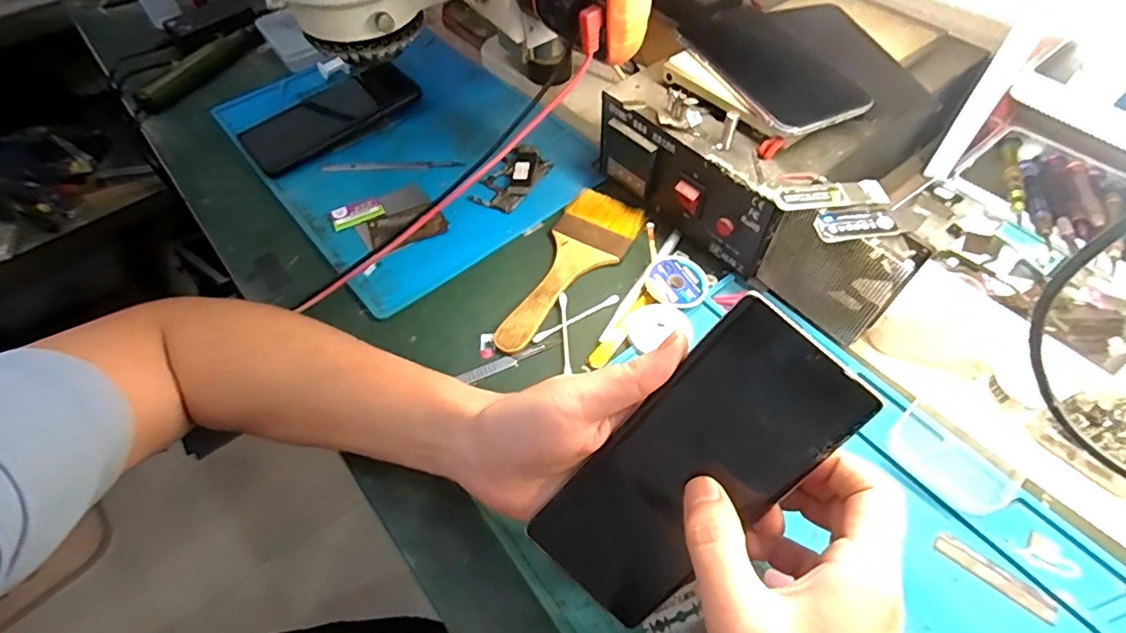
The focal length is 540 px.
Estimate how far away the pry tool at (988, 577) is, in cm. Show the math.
Edge pixels: (935, 538), (1057, 617)
Real size across the line of sight ≈ 7.6 cm
Size in pixels = sqrt((1057 - 935)^2 + (617 - 538)^2) = 145 px
Distance from the camera = focal length * real size / size in pixels = 540 * 7.6 / 145 = 28.3 cm
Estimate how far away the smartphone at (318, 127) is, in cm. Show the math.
Edge pixels: (250, 157), (407, 75)
Real size across the line of sight ≈ 17.2 cm
Size in pixels = sqrt((407 - 250)^2 + (157 - 75)^2) = 177 px
Distance from the camera = focal length * real size / size in pixels = 540 * 17.2 / 177 = 52.5 cm
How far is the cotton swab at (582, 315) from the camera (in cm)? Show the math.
Edge pixels: (532, 339), (619, 296)
Real size across the line of sight ≈ 7.0 cm
Size in pixels = sqrt((619 - 532)^2 + (339 - 296)^2) = 97 px
Distance from the camera = focal length * real size / size in pixels = 540 * 7.0 / 97 = 39.0 cm
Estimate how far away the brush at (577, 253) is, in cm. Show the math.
Edge pixels: (614, 198), (510, 354)
Real size across the line of sight ≈ 14.3 cm
Size in pixels = sqrt((614 - 510)^2 + (354 - 198)^2) = 187 px
Distance from the camera = focal length * real size / size in pixels = 540 * 14.3 / 187 = 41.3 cm
